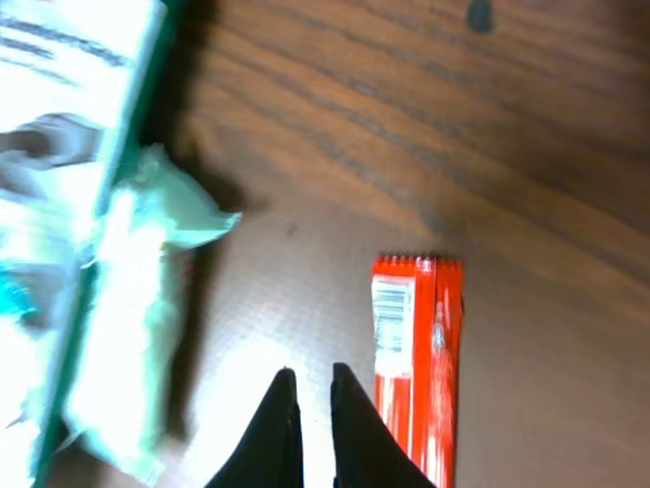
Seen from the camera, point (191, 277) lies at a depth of 188 mm.
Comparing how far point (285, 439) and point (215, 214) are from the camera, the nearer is point (285, 439).
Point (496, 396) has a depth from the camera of 167 mm.
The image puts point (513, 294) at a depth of 165 mm.
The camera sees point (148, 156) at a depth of 167 mm.
